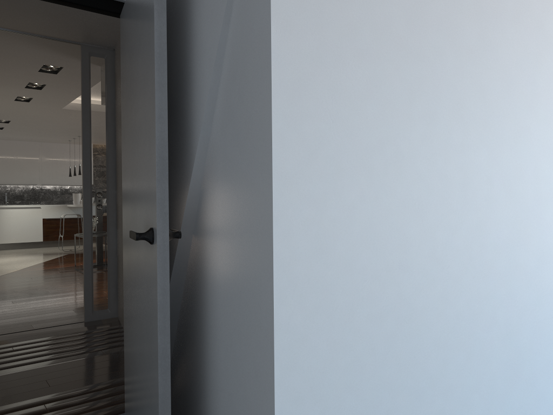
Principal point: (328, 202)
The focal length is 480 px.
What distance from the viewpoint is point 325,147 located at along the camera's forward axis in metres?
1.26

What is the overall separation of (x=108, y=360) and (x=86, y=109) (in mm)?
2276

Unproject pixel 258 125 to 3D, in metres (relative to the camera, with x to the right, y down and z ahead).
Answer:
(-0.19, -0.21, 1.26)

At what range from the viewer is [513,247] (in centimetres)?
166

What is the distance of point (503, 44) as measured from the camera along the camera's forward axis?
1.63 metres

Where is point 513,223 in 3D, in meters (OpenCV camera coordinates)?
(0.65, 0.07, 1.66)

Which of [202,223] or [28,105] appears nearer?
[202,223]

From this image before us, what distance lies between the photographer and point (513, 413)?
166 cm

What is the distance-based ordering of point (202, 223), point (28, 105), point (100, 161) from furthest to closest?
point (28, 105) > point (100, 161) > point (202, 223)

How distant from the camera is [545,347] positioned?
68.9 inches

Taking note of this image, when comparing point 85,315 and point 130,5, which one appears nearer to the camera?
point 130,5

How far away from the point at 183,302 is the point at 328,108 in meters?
1.23

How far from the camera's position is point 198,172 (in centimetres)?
174

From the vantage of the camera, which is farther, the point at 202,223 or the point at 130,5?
the point at 130,5

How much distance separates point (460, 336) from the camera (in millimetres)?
1525

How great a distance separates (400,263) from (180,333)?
1205 millimetres

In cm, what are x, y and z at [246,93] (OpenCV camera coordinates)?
(-23, -31, 134)

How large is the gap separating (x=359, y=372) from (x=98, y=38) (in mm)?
3973

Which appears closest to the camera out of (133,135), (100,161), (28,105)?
(133,135)

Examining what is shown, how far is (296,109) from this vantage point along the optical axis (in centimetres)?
122

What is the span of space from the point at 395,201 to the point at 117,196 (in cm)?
360

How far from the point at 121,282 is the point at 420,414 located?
3386 mm

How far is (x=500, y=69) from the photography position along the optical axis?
162 cm
